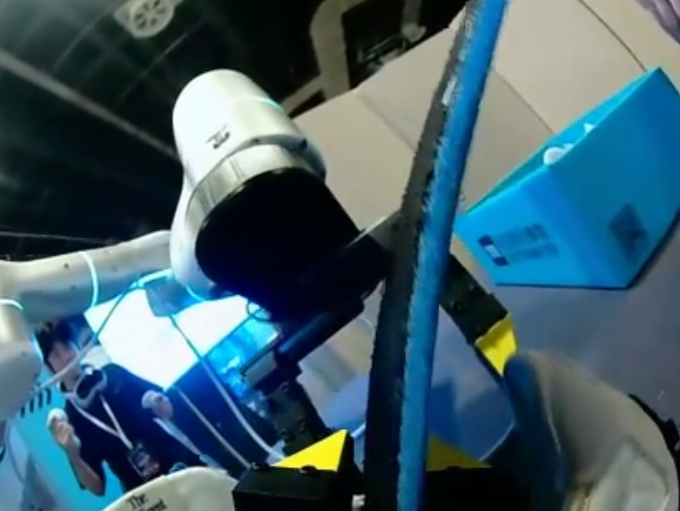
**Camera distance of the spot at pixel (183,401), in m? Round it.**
1.66 metres.

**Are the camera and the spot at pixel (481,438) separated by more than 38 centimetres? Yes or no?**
No.

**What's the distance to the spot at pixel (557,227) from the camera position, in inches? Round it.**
12 inches.

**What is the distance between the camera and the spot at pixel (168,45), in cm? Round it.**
320 centimetres.

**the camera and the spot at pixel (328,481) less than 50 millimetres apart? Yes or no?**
No.

